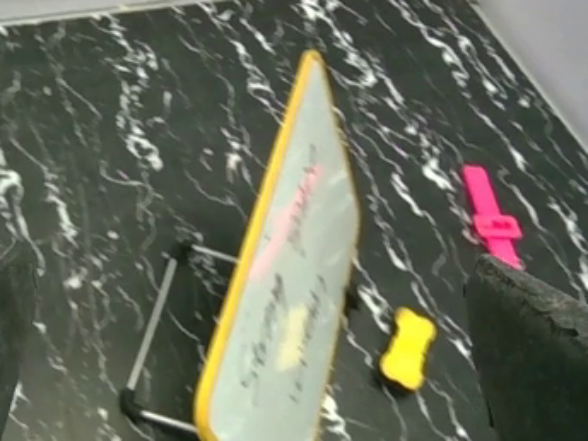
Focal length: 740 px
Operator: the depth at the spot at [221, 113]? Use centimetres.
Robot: About 74.2 centimetres from the camera.
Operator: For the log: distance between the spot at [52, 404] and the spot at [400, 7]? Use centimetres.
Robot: ~65.5 centimetres
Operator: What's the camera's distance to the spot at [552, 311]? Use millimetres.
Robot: Looks like 107 millimetres.
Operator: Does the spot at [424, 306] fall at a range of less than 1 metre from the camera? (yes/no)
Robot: yes
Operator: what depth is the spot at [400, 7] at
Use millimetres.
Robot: It's about 944 millimetres away.
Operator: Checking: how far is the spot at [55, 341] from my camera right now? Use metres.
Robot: I'd estimate 0.561 metres.
